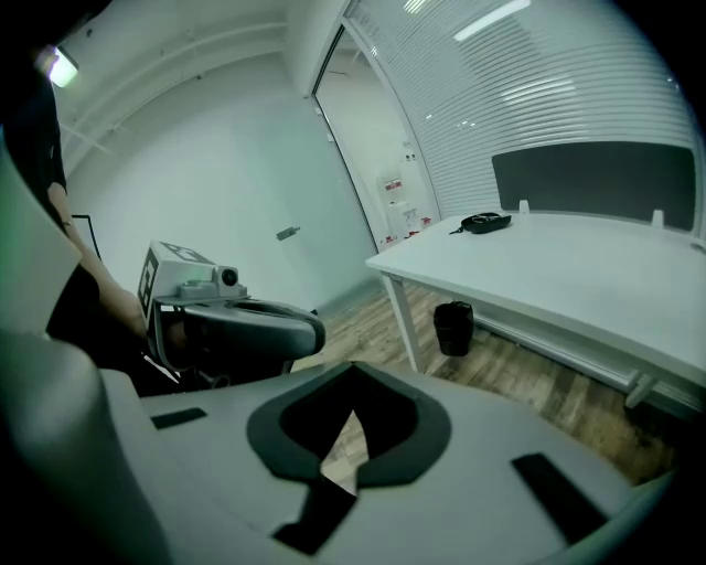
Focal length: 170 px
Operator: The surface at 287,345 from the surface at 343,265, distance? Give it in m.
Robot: 1.50 metres
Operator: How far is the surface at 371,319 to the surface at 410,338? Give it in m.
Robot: 0.72 metres
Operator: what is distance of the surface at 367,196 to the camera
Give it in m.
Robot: 1.73 metres
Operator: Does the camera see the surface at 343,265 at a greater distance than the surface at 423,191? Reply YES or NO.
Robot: NO
